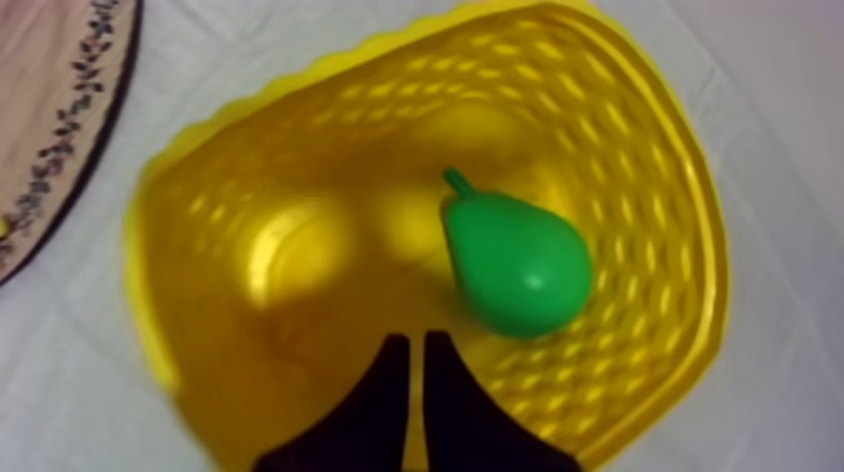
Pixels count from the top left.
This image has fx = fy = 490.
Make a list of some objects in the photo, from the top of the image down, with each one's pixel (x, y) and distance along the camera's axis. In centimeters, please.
- round floral placemat: [67, 65]; 18.6 cm
- yellow plastic basket: [275, 244]; 22.4 cm
- green toy pear: [523, 269]; 21.7 cm

